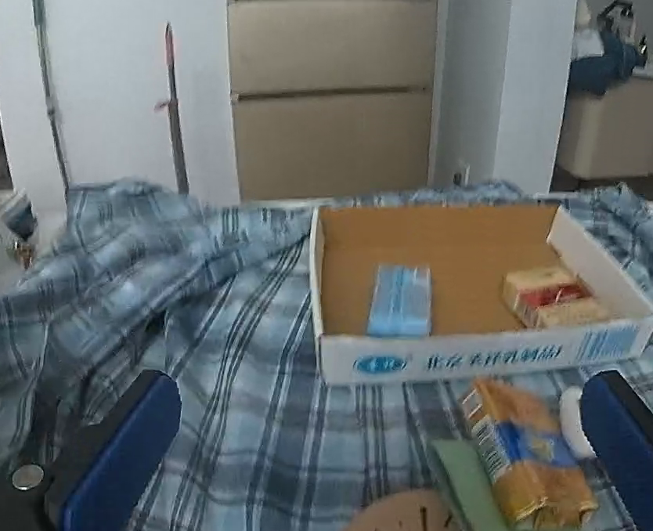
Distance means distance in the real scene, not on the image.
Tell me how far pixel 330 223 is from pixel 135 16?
139.3 cm

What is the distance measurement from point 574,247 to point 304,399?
0.922ft

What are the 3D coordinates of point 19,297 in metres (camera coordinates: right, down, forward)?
(-0.224, 0.026, 0.299)

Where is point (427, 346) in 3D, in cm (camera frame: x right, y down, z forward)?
(5.9, 4.9, 27.9)

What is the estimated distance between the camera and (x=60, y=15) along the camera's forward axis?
1.314 m

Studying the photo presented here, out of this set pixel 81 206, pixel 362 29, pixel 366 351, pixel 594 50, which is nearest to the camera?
pixel 366 351

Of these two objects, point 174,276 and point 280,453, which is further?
point 174,276

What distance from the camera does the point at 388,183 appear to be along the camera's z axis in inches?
51.27

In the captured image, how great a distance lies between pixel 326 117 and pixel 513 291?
3.040ft

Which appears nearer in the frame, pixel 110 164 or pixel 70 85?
pixel 70 85

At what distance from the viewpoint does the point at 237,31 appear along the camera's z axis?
3.386 feet

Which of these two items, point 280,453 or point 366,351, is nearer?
point 280,453

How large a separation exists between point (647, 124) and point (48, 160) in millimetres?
2211

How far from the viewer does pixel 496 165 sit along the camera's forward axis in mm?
1422

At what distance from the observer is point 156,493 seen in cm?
22.6

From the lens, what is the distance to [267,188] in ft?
4.116

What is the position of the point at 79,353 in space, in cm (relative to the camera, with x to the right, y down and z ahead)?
(-16.7, 6.1, 29.0)

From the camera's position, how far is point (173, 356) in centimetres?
30.3

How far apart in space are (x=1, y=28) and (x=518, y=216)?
1787mm

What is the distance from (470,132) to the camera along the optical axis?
154.2 centimetres

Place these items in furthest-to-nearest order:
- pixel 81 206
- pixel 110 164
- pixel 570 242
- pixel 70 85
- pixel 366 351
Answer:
1. pixel 110 164
2. pixel 70 85
3. pixel 81 206
4. pixel 570 242
5. pixel 366 351

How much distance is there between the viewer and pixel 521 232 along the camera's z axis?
1.454 feet

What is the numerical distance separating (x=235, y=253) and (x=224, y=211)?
4.03 inches
